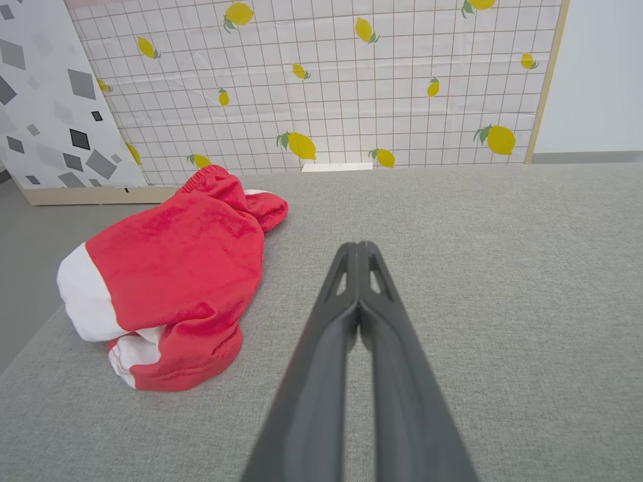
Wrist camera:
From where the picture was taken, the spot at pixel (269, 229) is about 360 mm away.
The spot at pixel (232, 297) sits 273 mm from the camera.
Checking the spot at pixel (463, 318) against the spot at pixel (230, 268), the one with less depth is the spot at pixel (463, 318).
